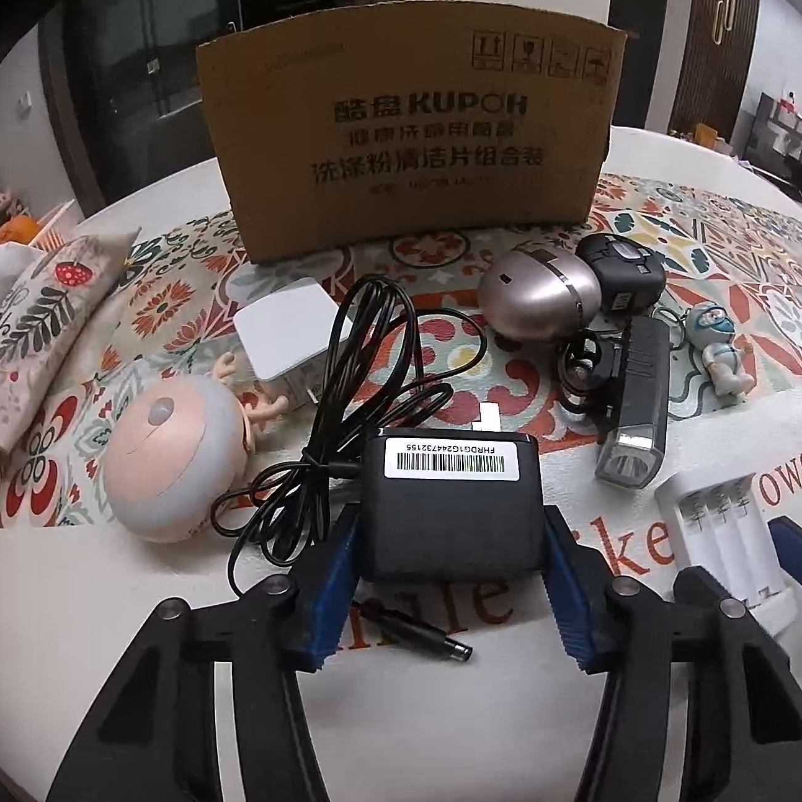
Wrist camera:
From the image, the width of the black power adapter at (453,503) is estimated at 1.9 in.
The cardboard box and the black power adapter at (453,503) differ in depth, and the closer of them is the black power adapter.
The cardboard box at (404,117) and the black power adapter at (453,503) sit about 7.0 in from each other.
